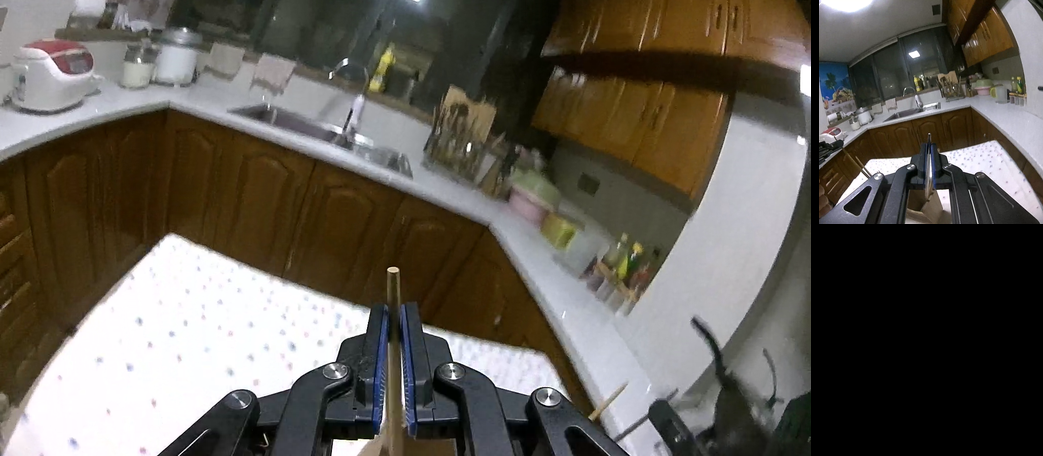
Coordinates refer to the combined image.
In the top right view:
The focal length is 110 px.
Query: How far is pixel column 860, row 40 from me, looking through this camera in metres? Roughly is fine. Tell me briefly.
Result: 1.2 m or so.
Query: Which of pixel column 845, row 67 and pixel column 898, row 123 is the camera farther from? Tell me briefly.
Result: Pixel column 845, row 67 sits farther back.
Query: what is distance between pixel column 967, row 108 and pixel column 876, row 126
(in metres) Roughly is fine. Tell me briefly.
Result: I get 1.2 m.
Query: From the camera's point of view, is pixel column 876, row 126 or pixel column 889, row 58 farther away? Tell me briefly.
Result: pixel column 889, row 58
